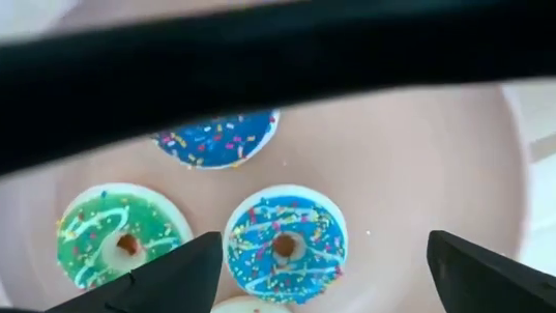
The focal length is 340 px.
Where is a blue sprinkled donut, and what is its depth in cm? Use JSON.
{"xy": [289, 217], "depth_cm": 12.3}
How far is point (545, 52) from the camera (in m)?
0.128
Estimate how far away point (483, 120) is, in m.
0.136
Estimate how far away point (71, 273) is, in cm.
12.4
